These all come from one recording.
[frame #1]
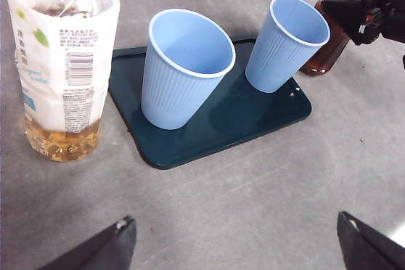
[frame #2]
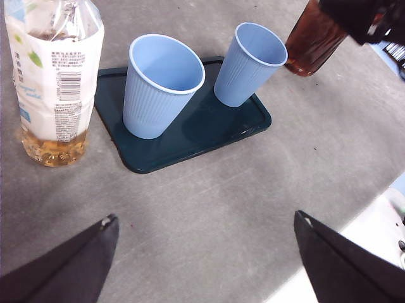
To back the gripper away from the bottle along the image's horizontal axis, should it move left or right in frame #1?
right

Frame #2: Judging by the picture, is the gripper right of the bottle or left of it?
right

